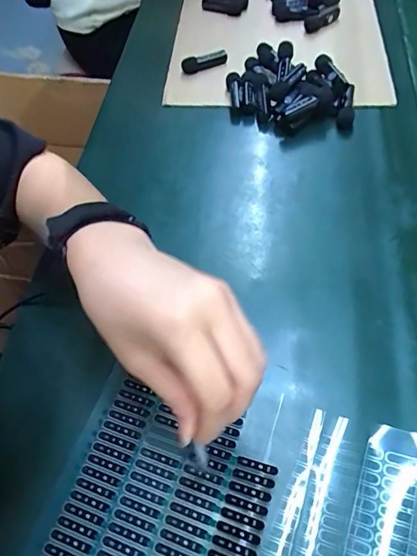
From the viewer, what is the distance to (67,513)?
0.314 meters

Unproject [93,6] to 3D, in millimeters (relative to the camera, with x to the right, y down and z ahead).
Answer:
(-240, -567, 896)

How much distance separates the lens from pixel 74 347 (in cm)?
39.2

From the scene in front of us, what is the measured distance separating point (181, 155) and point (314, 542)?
16.31 inches

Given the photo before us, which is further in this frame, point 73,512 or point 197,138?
point 197,138

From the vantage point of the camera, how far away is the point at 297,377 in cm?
36.2

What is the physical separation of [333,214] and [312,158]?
0.097 metres

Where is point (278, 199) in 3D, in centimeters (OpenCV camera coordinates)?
(7.7, -8.7, 47.7)

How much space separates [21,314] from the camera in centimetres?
39.7

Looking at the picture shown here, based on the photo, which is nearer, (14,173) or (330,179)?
(14,173)

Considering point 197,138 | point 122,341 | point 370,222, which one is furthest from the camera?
point 197,138

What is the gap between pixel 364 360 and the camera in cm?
36.2

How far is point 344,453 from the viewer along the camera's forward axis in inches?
12.74

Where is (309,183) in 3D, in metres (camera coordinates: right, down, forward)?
(0.115, -0.108, 0.488)

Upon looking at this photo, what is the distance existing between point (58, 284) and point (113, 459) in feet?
0.539

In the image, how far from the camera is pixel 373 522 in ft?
0.962

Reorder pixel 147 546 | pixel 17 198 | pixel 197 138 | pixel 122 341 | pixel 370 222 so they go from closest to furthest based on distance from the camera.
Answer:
pixel 122 341 → pixel 147 546 → pixel 17 198 → pixel 370 222 → pixel 197 138

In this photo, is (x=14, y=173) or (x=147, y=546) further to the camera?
(x=14, y=173)

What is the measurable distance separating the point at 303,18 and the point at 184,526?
0.691 metres

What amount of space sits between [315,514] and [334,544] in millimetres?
21

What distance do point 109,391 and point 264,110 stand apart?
38.8 centimetres

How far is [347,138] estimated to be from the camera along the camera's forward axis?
530 millimetres

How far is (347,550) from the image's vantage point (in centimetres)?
28.8
